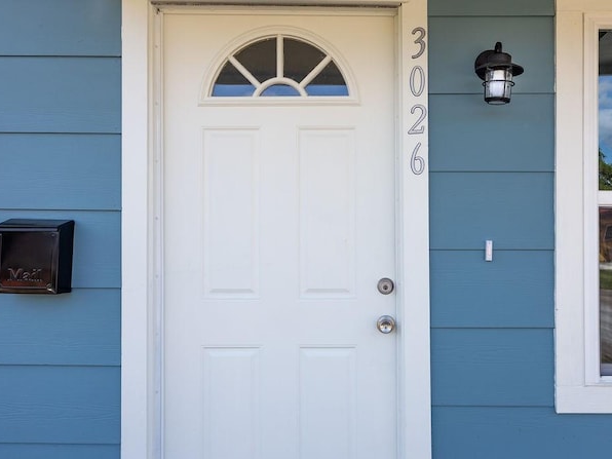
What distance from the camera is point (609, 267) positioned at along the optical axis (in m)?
1.96

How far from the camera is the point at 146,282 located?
1.86 m

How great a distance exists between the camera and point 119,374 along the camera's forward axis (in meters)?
1.88

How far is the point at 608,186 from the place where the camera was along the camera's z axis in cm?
196

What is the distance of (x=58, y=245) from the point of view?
1.78m

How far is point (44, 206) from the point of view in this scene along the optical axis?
6.15 feet

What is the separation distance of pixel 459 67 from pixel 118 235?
144cm

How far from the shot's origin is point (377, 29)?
1.98 metres

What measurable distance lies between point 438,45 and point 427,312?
1.01 metres

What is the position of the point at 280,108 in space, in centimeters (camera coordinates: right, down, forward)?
(-10, -47, 197)

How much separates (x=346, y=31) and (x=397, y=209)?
0.73 metres

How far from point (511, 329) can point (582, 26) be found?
1179 millimetres

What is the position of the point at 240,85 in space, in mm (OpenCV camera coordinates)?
(-258, -568, 1981)

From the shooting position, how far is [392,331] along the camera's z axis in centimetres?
197

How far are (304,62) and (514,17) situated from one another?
32.1 inches

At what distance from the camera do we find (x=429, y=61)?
6.26 feet

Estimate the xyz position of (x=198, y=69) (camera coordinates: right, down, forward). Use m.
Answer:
(-0.42, -0.63, 1.97)

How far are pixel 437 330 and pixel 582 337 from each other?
543 mm
